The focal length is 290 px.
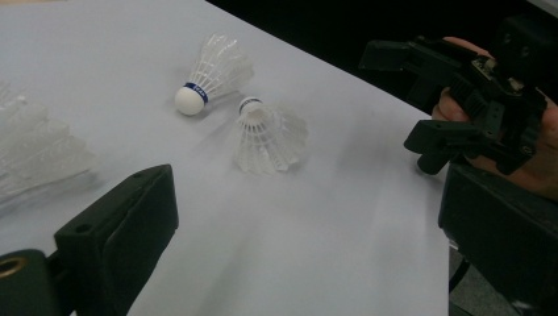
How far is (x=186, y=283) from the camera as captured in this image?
0.161m

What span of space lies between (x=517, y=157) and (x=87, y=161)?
0.875 ft

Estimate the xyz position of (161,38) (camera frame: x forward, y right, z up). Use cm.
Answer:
(35.0, -14.6, 14.7)

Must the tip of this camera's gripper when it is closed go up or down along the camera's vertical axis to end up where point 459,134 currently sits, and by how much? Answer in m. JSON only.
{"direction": "up", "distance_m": 0.022}

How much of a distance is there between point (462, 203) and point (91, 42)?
36.1 centimetres

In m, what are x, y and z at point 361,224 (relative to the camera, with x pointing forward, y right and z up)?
(0.230, 0.066, -0.053)

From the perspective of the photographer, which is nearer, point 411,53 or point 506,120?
point 506,120

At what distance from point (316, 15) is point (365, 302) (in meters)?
0.528

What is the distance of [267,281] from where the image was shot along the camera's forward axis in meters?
0.176

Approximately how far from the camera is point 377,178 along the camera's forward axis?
0.278m

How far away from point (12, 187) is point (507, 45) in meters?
0.343

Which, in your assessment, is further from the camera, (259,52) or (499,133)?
(259,52)

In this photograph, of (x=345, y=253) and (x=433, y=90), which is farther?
(x=433, y=90)

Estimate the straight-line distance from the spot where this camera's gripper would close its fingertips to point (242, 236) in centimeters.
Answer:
9.8

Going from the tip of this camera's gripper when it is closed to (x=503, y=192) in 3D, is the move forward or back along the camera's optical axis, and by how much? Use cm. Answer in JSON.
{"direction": "back", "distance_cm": 4.0}

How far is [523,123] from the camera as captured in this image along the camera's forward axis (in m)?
0.194

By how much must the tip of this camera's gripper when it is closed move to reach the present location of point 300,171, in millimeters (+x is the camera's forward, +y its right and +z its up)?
(141, 9, -5)

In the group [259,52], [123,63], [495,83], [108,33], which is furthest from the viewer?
[259,52]

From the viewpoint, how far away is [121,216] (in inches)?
2.49

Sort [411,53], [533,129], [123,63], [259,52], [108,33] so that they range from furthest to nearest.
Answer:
1. [259,52]
2. [108,33]
3. [123,63]
4. [411,53]
5. [533,129]

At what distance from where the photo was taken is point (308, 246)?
202 mm

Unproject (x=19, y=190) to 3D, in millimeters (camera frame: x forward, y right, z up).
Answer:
(160, -147, -18)

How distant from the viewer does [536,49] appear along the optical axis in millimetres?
198

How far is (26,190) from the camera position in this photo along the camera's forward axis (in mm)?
170

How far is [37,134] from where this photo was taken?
0.149m

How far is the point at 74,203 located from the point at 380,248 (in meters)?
0.213

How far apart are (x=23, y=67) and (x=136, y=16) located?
0.170 meters
